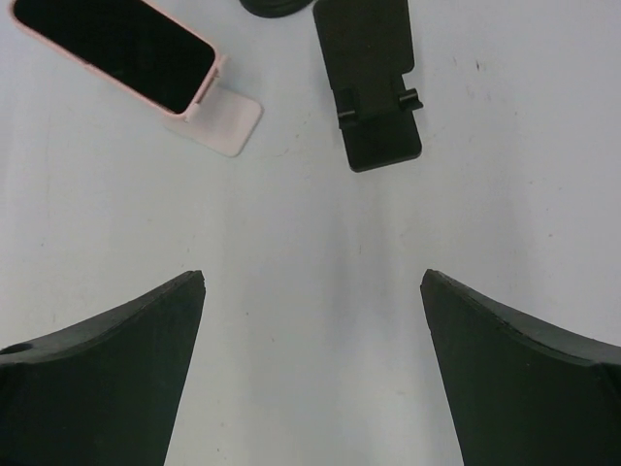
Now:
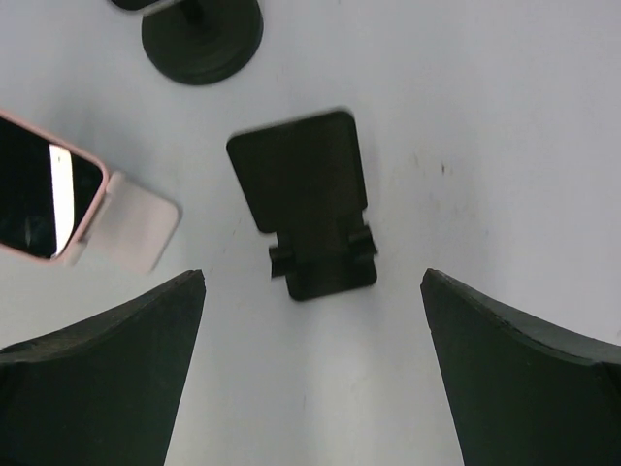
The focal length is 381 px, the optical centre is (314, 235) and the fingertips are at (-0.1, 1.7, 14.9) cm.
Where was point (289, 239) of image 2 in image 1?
[354, 97]
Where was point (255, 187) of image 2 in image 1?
[332, 46]
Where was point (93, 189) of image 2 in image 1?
[208, 65]
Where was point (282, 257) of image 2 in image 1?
[348, 114]
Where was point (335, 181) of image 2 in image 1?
[390, 41]
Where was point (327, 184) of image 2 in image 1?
[384, 44]
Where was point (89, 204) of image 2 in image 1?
[205, 75]
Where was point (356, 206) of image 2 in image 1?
[405, 64]
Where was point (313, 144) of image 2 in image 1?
[375, 7]
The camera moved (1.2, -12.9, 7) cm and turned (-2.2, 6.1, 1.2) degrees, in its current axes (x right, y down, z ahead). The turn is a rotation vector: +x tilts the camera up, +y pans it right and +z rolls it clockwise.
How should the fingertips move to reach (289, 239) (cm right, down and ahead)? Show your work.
Match in image 1: (354, 97)
Lens distortion: small
With the camera's turn undone = (354, 97) rotated by (2.2, -6.1, -1.2) degrees = (311, 81)
Parallax in y = 81 − 239 = -158 px
Pixels from centre = 81 − 235 = -154 px
Depth = (focal length × move down − pixels from centre × move ahead) ÷ parallax = (381 × (-12.9) − (-154) × 7) ÷ (-158) = (-4914.9 − (-1078)) ÷ (-158) = -3836.9 ÷ (-158) = 24.3 cm
Right of the camera = (x − centre x) × depth ÷ focal length = (289 − 314) × 24.3 ÷ 381 = -1.6 cm
Down from the camera = (y − centre y) × depth ÷ focal length = (239 − 235) × 24.3 ÷ 381 = 0.3 cm
From the fingertips = (right, down, depth) − fingertips = (-1.6, 0.3, 24.3) − (-0.1, 1.7, 14.9) = (-1.5, -1.4, 9.4) cm
Between the fingers? no
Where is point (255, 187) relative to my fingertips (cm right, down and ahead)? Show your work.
Match in image 1: (332, 46)
Lens distortion: small
With the camera's turn undone = (332, 46) rotated by (2.2, -6.1, -1.2) degrees = (287, 27)
Parallax in y = 27 − 187 = -160 px
Pixels from centre = 27 − 235 = -208 px
Depth = (focal length × move down − pixels from centre × move ahead) ÷ parallax = (381 × (-12.9) − (-208) × 7) ÷ (-160) = (-4914.9 − (-1456)) ÷ (-160) = -3458.9 ÷ (-160) = 21.6 cm
Right of the camera = (x − centre x) × depth ÷ focal length = (255 − 314) × 21.6 ÷ 381 = -3.3 cm
Down from the camera = (y − centre y) × depth ÷ focal length = (187 − 235) × 21.6 ÷ 381 = -2.7 cm
From the fingertips = (right, down, depth) − fingertips = (-3.3, -2.7, 21.6) − (-0.1, 1.7, 14.9) = (-3.2, -4.4, 6.7) cm
Between the fingers? no
